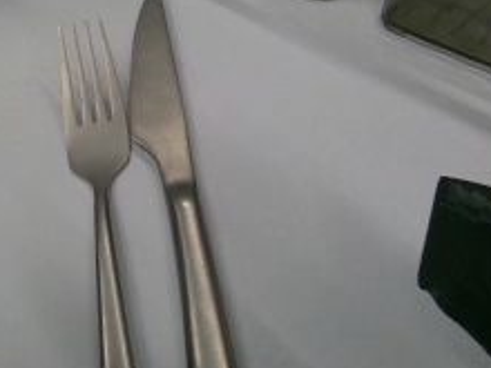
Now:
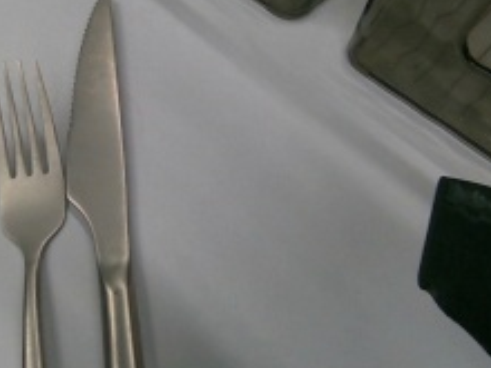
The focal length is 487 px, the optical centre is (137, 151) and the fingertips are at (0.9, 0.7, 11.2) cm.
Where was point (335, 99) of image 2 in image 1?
[376, 54]
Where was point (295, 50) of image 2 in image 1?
[333, 21]
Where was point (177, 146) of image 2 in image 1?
[231, 95]
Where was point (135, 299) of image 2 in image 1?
[202, 217]
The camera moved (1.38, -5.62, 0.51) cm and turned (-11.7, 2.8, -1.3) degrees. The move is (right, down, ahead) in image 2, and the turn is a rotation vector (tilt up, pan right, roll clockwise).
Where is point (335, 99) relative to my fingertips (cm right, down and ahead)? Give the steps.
In image 1: (376, 54)
Lens distortion: small
With the camera's turn undone = (376, 54) rotated by (11.7, -2.8, 1.3) degrees = (364, -46)
Shift in y = -46 - 99 = -145 px
Pixels from centre = -46 - 151 = -197 px
Depth = (focal length · move down - pixels from centre · move ahead) / shift = (487 · (-5.62) - (-197) · 0.51) / (-145) = (-2736.94 - (-100.47)) / (-145) = -2636.47 / (-145) = 18.2 cm
Right of the camera = (x - centre x) · depth / focal length = (335 - 137) · 18.2 / 487 = 7.4 cm
Down from the camera = (y - centre y) · depth / focal length = (99 - 151) · 18.2 / 487 = -1.9 cm
From the fingertips = (right, down, depth) - fingertips = (7.4, -1.9, 18.2) - (0.9, 0.7, 11.2) = (6.5, -2.6, 7.0) cm
Is that point where the fingertips would close? no
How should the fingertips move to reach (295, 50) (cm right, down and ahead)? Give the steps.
In image 1: (333, 21)
Lens distortion: small
With the camera's turn undone = (333, 21) rotated by (11.7, -2.8, 1.3) degrees = (324, -85)
Shift in y = -85 - 50 = -135 px
Pixels from centre = -85 - 151 = -236 px
Depth = (focal length · move down - pixels from centre · move ahead) / shift = (487 · (-5.62) - (-236) · 0.51) / (-135) = (-2736.94 - (-120.36)) / (-135) = -2616.58 / (-135) = 19.4 cm
Right of the camera = (x - centre x) · depth / focal length = (295 - 137) · 19.4 / 487 = 6.3 cm
Down from the camera = (y - centre y) · depth / focal length = (50 - 151) · 19.4 / 487 = -4.0 cm
From the fingertips = (right, down, depth) - fingertips = (6.3, -4.0, 19.4) - (0.9, 0.7, 11.2) = (5.4, -4.7, 8.2) cm
Is that point where the fingertips would close? no
